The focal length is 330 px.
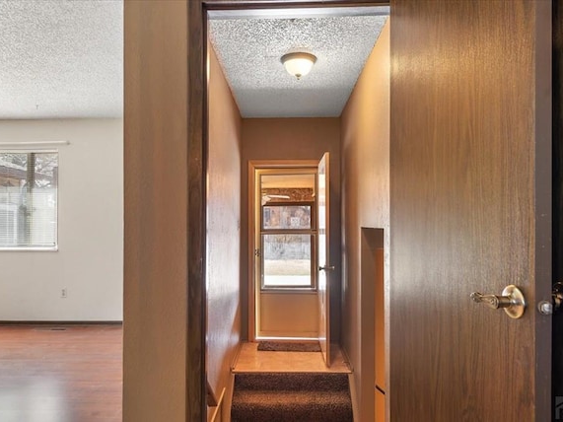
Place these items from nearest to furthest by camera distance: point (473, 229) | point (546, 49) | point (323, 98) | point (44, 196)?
1. point (546, 49)
2. point (473, 229)
3. point (323, 98)
4. point (44, 196)

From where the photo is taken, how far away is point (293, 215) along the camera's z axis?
4.52 metres

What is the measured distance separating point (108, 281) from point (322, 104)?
353cm

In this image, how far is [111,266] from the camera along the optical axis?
441 centimetres

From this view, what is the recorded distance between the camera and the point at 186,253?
1.26 metres

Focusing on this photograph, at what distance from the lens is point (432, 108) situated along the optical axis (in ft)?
3.49

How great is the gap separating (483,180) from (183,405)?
125 centimetres

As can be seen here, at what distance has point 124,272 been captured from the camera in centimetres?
127

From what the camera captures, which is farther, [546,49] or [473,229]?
[473,229]

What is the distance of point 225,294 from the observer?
103 inches

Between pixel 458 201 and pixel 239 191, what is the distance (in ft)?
9.74

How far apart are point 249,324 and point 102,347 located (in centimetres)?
166

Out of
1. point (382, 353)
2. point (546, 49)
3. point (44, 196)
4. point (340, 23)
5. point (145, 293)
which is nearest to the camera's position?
point (546, 49)

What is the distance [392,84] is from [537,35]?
735 mm

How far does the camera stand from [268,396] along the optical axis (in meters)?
2.92

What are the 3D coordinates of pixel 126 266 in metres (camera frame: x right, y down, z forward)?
(-0.60, 0.21, 1.27)

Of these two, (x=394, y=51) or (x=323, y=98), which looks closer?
(x=394, y=51)

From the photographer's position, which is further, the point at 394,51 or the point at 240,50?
the point at 240,50

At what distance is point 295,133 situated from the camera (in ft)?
13.0

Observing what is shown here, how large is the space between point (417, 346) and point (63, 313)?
189 inches

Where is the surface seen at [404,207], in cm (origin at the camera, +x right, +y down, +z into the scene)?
(47, -1, 127)

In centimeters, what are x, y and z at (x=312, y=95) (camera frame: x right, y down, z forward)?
(30, -113, 324)

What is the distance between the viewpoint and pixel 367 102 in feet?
8.11
